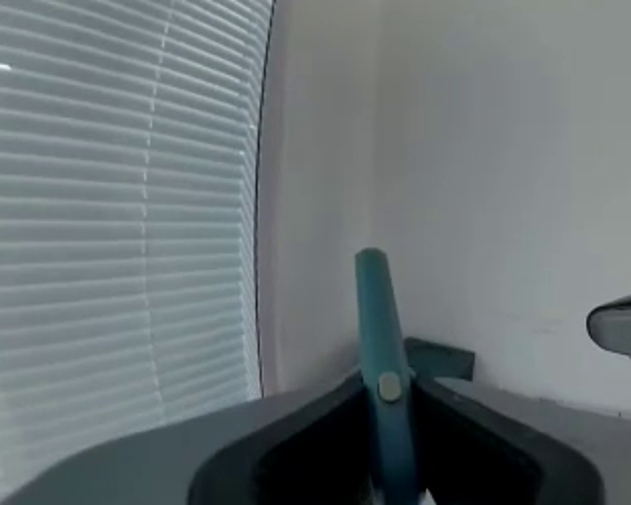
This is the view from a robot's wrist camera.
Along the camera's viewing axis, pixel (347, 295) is 616 mm out.
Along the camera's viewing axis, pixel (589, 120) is 364 mm out.
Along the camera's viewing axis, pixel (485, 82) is 480 mm out.
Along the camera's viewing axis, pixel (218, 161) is 434 mm out.
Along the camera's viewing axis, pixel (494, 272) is 495 mm out.
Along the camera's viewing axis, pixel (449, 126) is 536 mm out.
